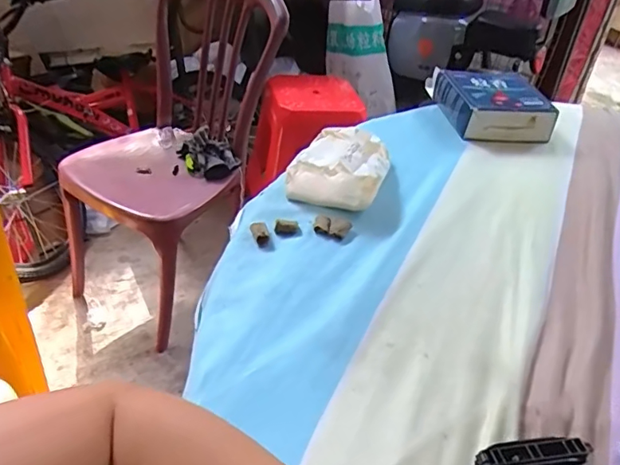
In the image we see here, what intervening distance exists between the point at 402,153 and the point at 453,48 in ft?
6.01

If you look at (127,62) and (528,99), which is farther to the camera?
(127,62)

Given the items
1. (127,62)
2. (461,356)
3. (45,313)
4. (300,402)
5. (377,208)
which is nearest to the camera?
(300,402)

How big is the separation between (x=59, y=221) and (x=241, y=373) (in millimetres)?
1704

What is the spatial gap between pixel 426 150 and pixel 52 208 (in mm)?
1525

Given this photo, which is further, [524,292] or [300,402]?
[524,292]

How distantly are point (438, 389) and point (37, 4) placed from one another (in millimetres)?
1972

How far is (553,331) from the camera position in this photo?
46.6cm

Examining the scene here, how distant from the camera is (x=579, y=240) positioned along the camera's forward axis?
58.0 cm

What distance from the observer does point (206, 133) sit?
1408 mm

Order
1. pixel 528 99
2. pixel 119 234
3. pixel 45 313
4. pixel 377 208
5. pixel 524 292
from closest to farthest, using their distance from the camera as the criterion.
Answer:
pixel 524 292 → pixel 377 208 → pixel 528 99 → pixel 45 313 → pixel 119 234

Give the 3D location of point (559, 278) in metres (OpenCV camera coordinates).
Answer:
(0.255, 0.047, 0.528)

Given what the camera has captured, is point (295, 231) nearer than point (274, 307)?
No

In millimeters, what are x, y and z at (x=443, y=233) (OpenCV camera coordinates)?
(147, 1, 568)

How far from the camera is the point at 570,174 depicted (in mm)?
703

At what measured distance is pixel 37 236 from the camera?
5.831 feet

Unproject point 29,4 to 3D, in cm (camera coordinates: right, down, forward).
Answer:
(-96.5, -78.5, 177.6)

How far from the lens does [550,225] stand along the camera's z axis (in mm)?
600

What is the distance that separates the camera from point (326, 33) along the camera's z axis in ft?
7.89

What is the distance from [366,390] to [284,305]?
0.11 metres

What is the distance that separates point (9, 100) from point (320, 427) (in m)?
1.84

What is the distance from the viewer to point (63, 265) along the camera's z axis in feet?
5.41

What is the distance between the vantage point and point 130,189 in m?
1.38
